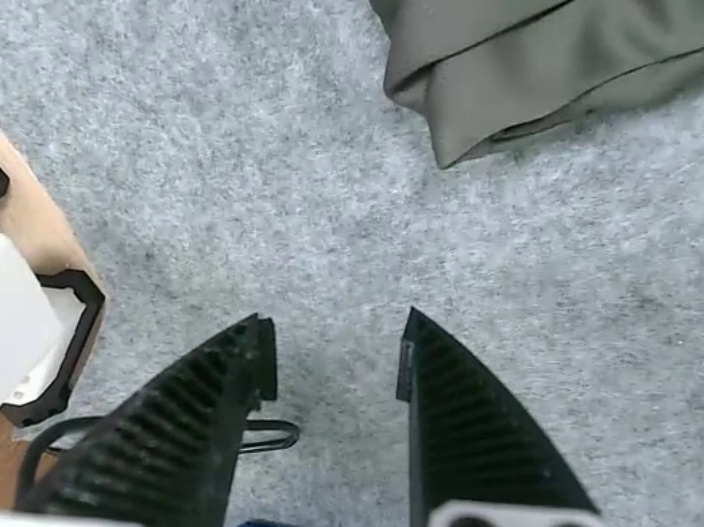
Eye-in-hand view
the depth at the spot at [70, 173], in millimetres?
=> around 198 mm
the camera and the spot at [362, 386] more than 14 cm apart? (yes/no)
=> yes
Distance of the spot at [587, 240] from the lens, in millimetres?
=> around 183 mm
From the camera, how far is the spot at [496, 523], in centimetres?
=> around 7.8 cm
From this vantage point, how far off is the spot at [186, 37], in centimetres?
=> around 16.9 cm
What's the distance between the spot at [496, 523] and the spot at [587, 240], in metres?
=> around 0.123 m
